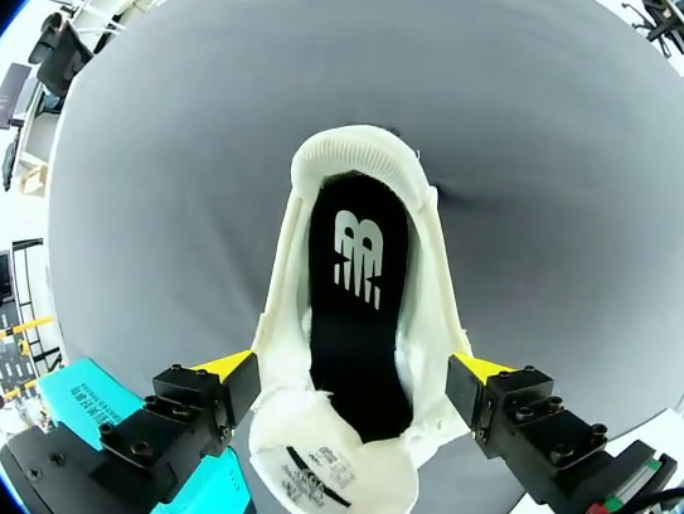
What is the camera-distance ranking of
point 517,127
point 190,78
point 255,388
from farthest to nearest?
point 190,78, point 517,127, point 255,388

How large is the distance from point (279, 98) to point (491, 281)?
231mm

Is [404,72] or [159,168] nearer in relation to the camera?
[404,72]

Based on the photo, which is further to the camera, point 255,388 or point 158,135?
point 158,135

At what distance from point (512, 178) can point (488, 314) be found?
0.357 feet

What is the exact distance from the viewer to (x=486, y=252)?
7.06 inches

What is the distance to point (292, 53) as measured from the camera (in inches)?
7.48

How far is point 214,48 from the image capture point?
204 millimetres

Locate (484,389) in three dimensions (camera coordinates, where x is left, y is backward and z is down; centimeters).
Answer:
(-4.5, -6.8, 4.3)

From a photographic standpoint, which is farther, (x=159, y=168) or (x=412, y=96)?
(x=159, y=168)

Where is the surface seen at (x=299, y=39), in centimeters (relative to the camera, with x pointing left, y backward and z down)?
(4.3, -18.7, -20.5)

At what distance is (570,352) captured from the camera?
0.169 meters

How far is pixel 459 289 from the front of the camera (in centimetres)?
18.6

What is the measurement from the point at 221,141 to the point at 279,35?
0.123 m

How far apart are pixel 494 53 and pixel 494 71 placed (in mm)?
23

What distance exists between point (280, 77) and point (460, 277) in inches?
9.00

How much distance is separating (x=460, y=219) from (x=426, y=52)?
0.149 metres

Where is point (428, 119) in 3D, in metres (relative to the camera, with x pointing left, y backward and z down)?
(-0.066, -0.177, -0.106)

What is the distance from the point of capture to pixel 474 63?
0.531ft

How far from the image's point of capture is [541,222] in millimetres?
168

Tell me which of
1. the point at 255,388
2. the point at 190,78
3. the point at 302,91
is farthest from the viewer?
the point at 190,78

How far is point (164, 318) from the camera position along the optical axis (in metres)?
0.246

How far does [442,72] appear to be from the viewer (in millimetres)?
169
